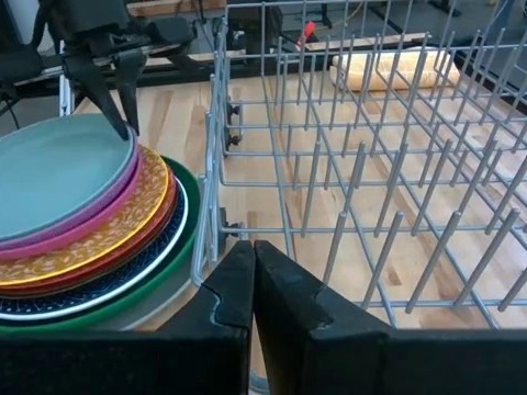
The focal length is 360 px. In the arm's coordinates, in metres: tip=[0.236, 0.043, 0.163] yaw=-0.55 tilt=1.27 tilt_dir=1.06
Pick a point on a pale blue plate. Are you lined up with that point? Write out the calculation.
Pale blue plate: at (27, 181)
Spot straight below the gripper: below the picture
Error right in the picture ~ -0.228 m
Error up in the picture ~ 0.215 m
Picture right, in the arm's axes = (cos(yaw), sin(yaw)) = (cos(-0.55), sin(-0.55)) = (0.853, -0.523)
Picture up, in the arm's axes = (-sin(yaw), cos(yaw)) = (0.523, 0.853)
Move = error right * picture right + error up * picture up = -0.228 * (0.853, -0.523) + 0.215 * (0.523, 0.853) = (-0.082, 0.303) m
New position = tip + move = (0.236, 0.043) + (-0.082, 0.303) = (0.154, 0.346) m
Distance to move = sqrt((-0.082)**2 + 0.303**2) = 0.314 m
Lined up (within 0.02 m)? 0.314 >= 0.02, so no
